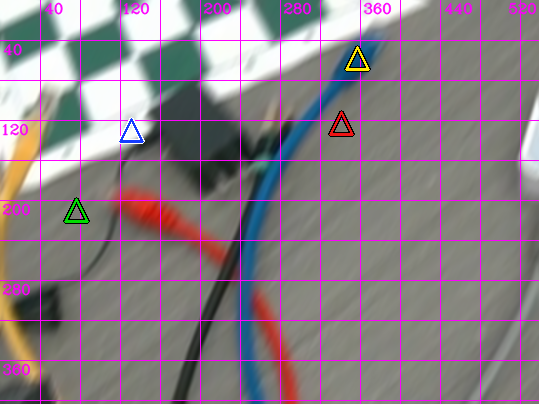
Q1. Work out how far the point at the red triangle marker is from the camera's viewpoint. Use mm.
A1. 455

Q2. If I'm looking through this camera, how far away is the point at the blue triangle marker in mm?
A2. 486

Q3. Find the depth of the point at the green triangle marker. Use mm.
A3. 468

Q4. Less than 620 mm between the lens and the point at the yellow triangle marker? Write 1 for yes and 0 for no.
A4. 1

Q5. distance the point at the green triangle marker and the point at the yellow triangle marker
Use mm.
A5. 170

